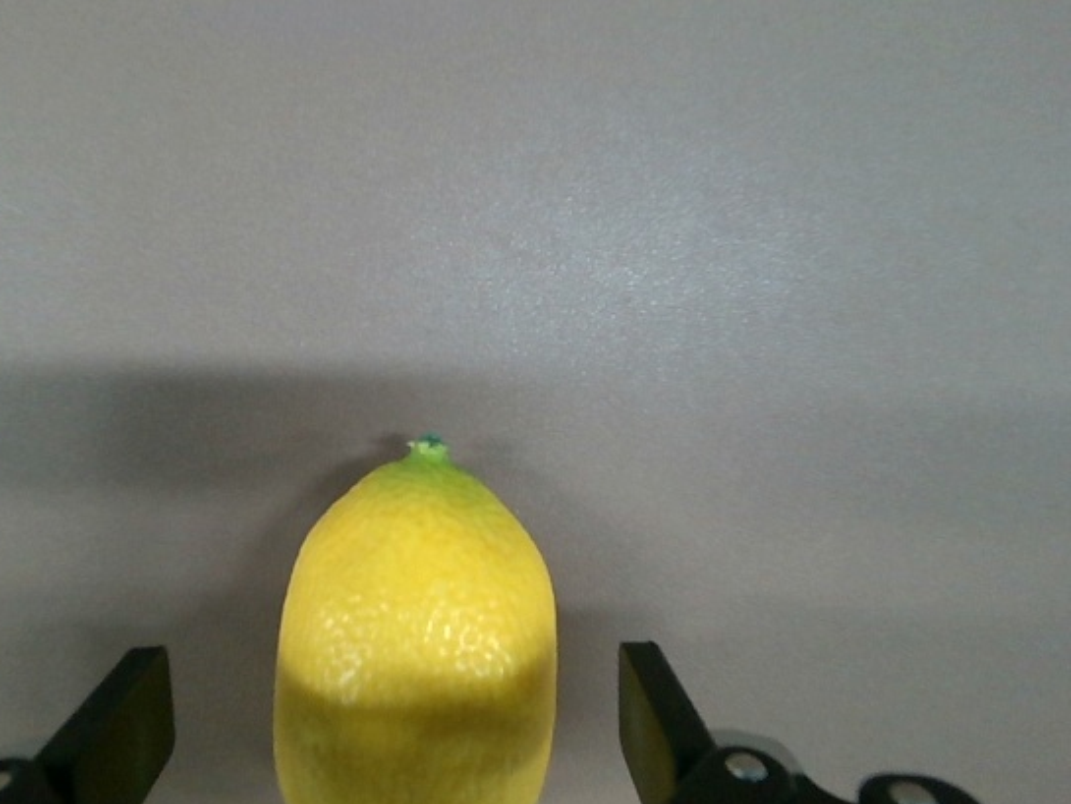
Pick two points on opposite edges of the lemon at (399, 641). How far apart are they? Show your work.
Physical size ≈ 5.3 cm
Endpoints: (280, 641), (555, 641)
Size in the image = 555 − 280 = 275 px
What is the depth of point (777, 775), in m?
0.102
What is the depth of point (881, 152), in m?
0.185
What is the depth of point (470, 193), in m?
0.185
